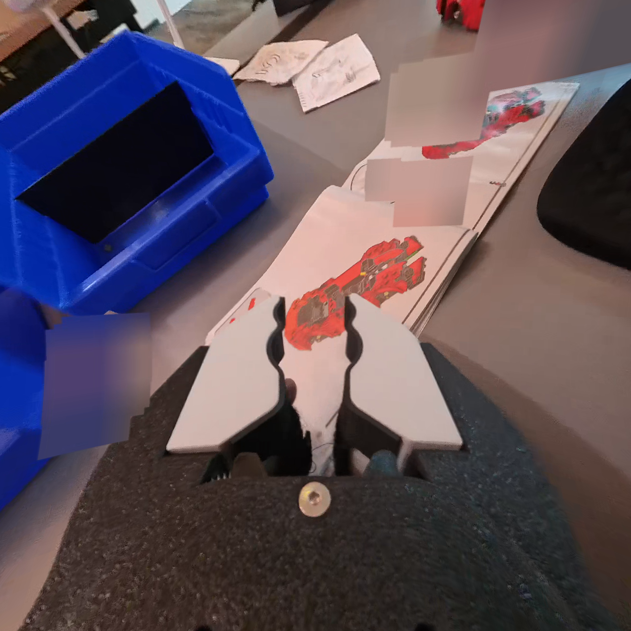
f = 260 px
(1) Please verify whether the lens is less than 16 cm from point x=49, y=14.
Solution: no
(2) Range to point x=301, y=144? Report lengths in centimeters. Leave out the unit.
Solution: 29.7
(3) How much distance separates the camera from point x=412, y=463? Report lengths in centimeters. Leave out the unit.
Solution: 6.3
(4) Range to point x=190, y=187? Report lengths in centimeters. Leave out the unit.
Solution: 32.0
(5) Estimate how far from the lens point x=249, y=412 is. Report lengths in centimeters. Leave out the unit.
Solution: 7.1
